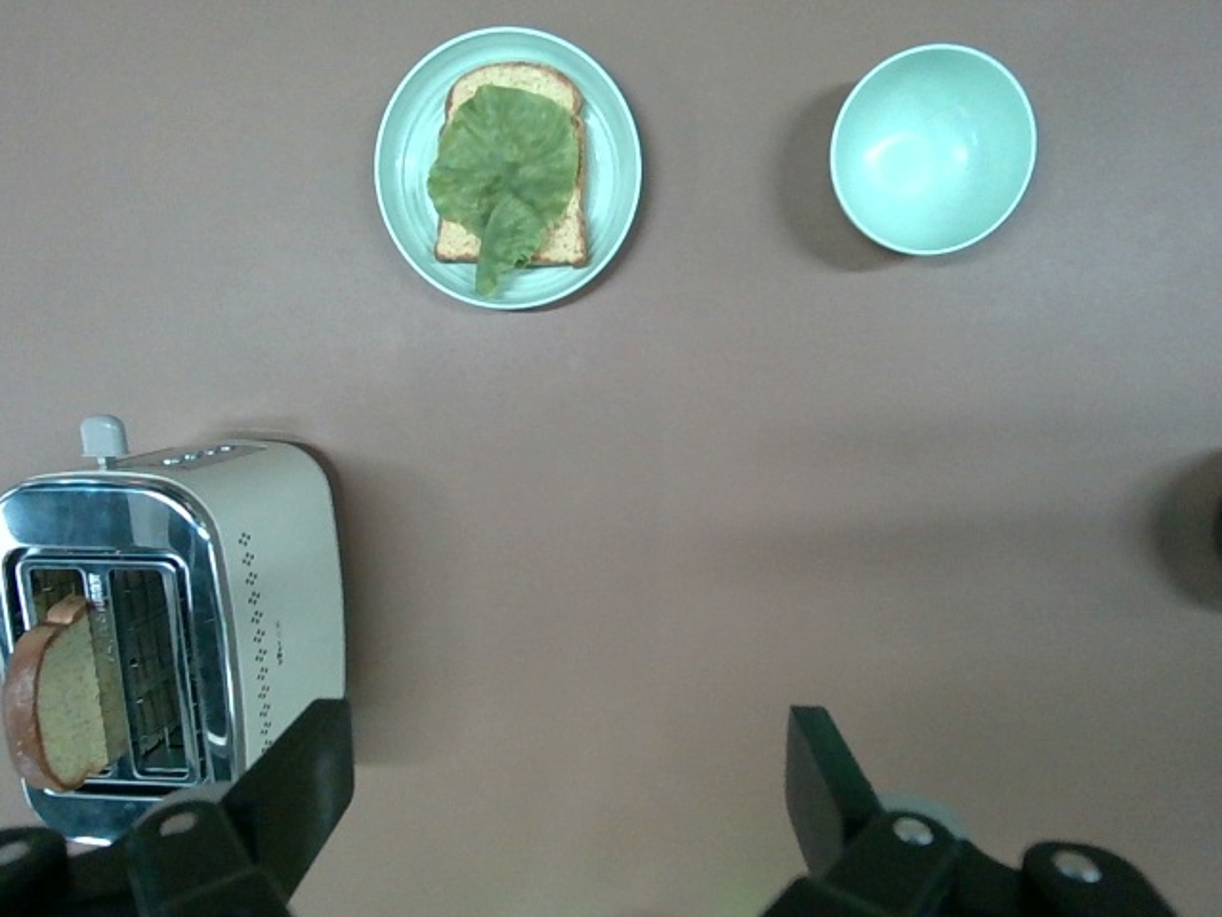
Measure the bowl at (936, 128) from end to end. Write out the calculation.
Physical size ~ 13.6 cm
Edges: (933, 44), (933, 255)
Size in pixels = 255 - 44 = 211 px
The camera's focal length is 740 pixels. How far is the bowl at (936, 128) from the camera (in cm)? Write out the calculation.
Depth = focal length * physical size / size in pixels = 740 * 13.6 / 211 = 47.7 cm
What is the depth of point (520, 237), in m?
0.535
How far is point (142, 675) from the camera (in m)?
0.482
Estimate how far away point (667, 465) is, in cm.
59.6
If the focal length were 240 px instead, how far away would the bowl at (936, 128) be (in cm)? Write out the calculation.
Depth = focal length * physical size / size in pixels = 240 * 13.6 / 211 = 15.5 cm
